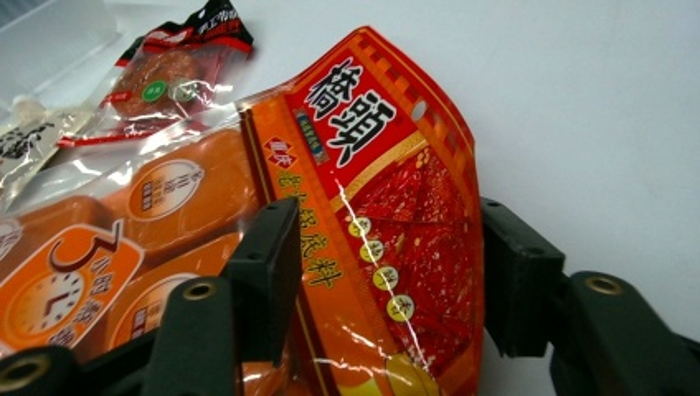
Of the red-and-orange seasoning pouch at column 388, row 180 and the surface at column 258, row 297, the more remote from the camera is the red-and-orange seasoning pouch at column 388, row 180.
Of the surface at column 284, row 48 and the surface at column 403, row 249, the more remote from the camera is the surface at column 284, row 48.
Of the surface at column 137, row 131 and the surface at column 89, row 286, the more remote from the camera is the surface at column 137, row 131.
